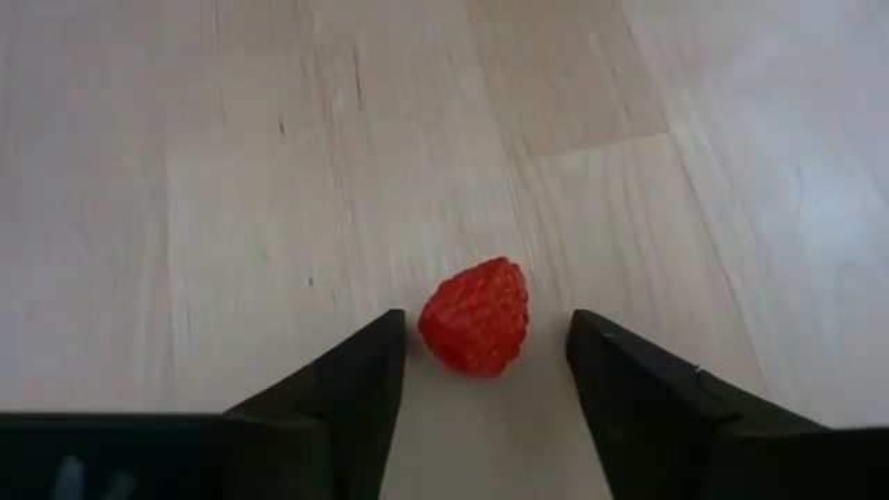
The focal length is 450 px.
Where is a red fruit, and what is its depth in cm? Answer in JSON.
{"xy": [474, 318], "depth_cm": 9.3}
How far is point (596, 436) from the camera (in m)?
0.090
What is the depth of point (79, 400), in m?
0.109
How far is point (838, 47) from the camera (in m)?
0.129
